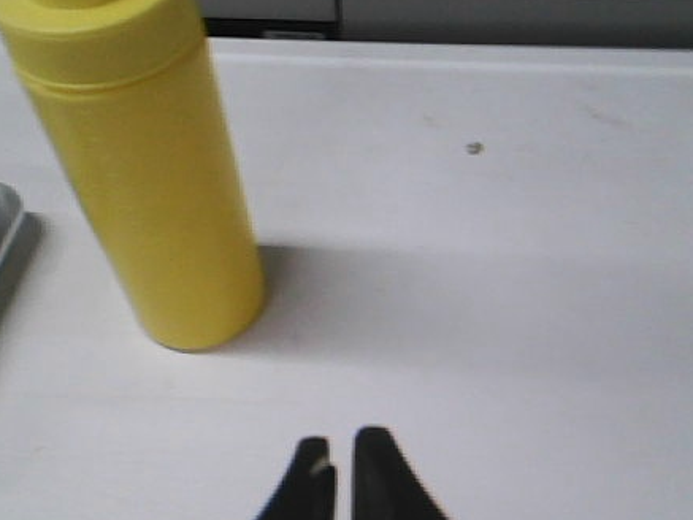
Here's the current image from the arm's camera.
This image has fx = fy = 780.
Q1. i need the depth for the point at (107,278)
Measure in cm. No need to be exact.
A1. 37 centimeters

Q2. Report the depth value at the point at (525,332). Measure in cm. No need to be exact.
A2. 35 centimeters

Q3. camera to the point at (348,194) distance pls
Measure in cm. No need to be exact.
A3. 41 centimeters

Q4. If you measured straight from the point at (348,194) to the point at (107,278) with a ruler, what would you get (cm)? No need to be exact.
A4. 13 centimeters

Q5. please estimate depth for the point at (392,298)
Measure in cm. No need to be exact.
A5. 36 centimeters

Q6. What's the additional depth of the point at (447,65) compared with the point at (130,276) (cm)? No need to be exact.
A6. 16 centimeters

Q7. What's the depth of the point at (348,11) in this frame (cm)? No need to be exact.
A7. 49 centimeters

